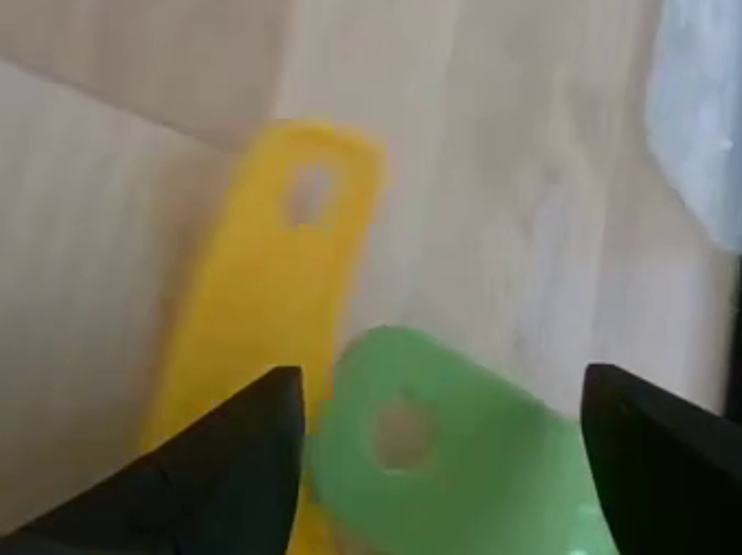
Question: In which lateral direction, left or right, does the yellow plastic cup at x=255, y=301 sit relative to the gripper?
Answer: Left

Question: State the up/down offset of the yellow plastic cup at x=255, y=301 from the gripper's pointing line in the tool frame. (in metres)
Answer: 0.01 metres up

